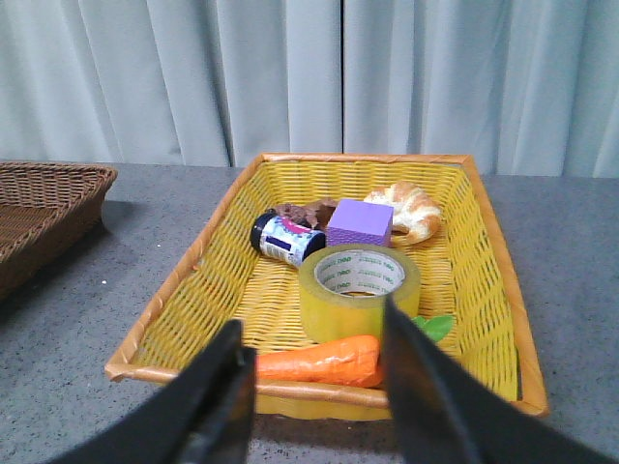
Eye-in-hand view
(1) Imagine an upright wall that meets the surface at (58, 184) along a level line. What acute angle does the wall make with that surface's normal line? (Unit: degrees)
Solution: 73 degrees
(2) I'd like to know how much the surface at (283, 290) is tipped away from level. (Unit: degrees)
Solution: 6 degrees
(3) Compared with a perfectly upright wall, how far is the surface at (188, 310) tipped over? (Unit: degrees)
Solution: 36 degrees
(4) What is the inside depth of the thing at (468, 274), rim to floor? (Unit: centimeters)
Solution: 7.5 centimetres
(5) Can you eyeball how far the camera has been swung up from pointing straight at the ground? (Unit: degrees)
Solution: 60 degrees
